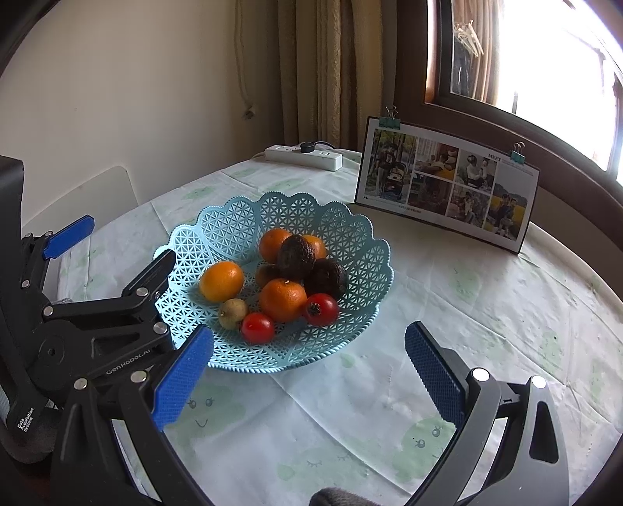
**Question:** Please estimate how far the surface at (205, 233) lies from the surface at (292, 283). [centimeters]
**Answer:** 12.4

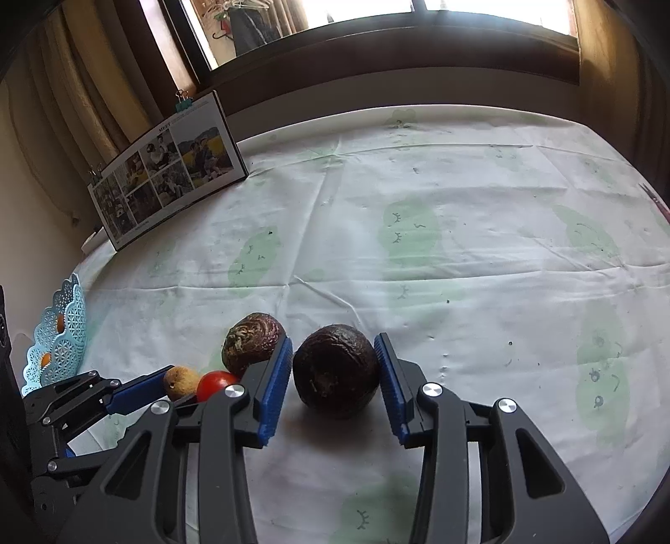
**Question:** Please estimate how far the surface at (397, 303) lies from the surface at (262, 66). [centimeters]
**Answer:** 69.5

